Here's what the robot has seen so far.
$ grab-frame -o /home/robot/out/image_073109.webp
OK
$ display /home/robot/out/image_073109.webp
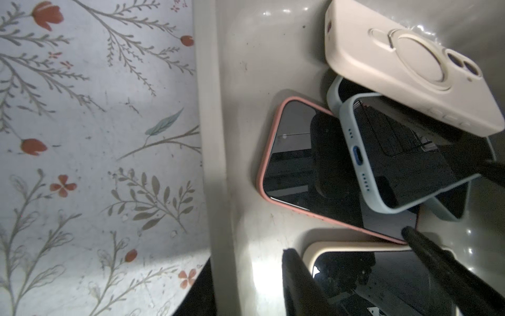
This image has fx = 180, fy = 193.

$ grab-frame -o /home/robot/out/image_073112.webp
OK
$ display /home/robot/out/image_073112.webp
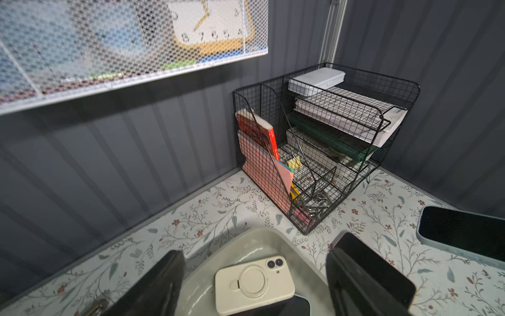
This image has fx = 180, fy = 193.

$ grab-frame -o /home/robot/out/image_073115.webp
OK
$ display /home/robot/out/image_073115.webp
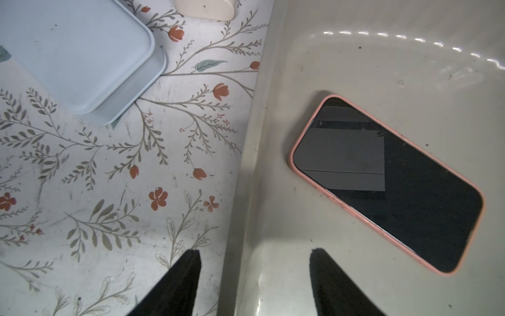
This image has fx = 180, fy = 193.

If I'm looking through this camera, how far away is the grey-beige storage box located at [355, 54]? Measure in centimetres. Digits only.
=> 16.1
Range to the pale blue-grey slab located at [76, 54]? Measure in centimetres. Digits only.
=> 13.9
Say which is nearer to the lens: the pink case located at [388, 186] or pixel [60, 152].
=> pink case located at [388, 186]
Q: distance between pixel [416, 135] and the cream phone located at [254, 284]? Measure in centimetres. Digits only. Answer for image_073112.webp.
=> 60.5
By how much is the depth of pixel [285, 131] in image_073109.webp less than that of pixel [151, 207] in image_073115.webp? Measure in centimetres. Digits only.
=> 2.6
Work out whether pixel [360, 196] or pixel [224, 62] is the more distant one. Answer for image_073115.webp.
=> pixel [224, 62]
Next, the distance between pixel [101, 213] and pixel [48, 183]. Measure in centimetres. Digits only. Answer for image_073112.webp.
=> 12.1
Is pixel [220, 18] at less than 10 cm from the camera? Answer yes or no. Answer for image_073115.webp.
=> No.
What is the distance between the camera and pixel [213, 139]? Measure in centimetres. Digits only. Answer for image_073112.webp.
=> 51.9
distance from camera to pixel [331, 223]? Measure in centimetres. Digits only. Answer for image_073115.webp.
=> 14.1
